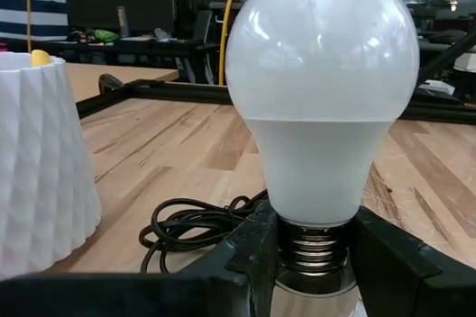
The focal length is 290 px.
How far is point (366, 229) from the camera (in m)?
0.08
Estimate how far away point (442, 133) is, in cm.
48.9
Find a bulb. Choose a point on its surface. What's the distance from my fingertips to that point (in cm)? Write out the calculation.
Where the fingertips would meet: pixel (304, 216), depth ≈ 11.0 cm
Bulb: pixel (322, 67), depth ≈ 6.6 cm
Ahead = object depth - fingertip depth = 6.6 - 11.0 = -4.4 cm
Right of the fingertips ≈ 0.0 cm
Down from the fingertips ≈ -4.1 cm
Distance = √(ahead² + right² + down²) = √((-4.4)² + 0.0² + (-4.1)²) = 6.0 cm
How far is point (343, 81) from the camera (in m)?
0.07
